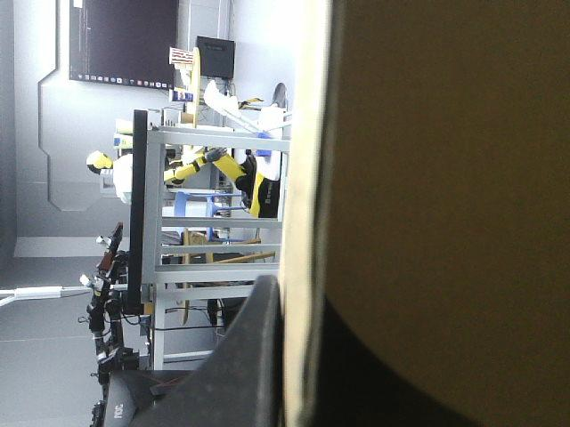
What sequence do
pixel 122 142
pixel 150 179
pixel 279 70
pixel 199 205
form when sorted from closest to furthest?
pixel 150 179 < pixel 122 142 < pixel 279 70 < pixel 199 205

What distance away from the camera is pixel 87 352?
334.7 centimetres

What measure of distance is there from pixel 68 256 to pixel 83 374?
2.44 meters

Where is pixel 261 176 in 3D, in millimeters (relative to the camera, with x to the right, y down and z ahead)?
(-145, -107, 3212)

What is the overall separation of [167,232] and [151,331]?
6.139 feet

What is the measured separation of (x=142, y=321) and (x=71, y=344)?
5.727 feet

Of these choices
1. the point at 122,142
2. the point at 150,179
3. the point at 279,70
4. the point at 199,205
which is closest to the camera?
the point at 150,179

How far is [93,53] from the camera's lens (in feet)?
16.11

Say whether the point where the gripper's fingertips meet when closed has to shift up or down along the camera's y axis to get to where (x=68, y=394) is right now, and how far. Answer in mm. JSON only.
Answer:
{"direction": "down", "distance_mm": 1304}

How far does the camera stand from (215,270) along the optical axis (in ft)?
6.09

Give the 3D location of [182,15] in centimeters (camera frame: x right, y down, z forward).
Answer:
(-112.9, -200.8, 505.6)

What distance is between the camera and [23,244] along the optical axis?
5.14 m

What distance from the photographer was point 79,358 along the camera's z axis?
3.27 m

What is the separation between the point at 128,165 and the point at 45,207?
11.804 ft

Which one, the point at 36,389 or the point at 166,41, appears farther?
the point at 166,41

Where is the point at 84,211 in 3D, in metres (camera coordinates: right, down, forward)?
(-2.397, 0.245, 5.397)

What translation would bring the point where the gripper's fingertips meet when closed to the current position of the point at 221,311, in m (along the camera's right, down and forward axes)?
(-0.300, 0.571, 2.079)

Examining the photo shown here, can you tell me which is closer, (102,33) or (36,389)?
(36,389)

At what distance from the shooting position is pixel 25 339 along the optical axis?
3.44 metres

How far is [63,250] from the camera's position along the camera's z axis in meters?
5.22

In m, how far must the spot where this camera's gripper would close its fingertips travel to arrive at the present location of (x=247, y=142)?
1.68

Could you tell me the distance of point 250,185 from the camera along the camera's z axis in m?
3.50

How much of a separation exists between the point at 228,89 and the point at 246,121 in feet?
9.57

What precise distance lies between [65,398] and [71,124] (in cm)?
321.3

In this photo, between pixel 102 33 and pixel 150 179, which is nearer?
pixel 150 179

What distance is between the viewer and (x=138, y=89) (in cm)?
516.7

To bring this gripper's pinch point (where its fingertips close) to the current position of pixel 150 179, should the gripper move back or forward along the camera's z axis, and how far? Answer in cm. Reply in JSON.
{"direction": "forward", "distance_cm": 152.7}
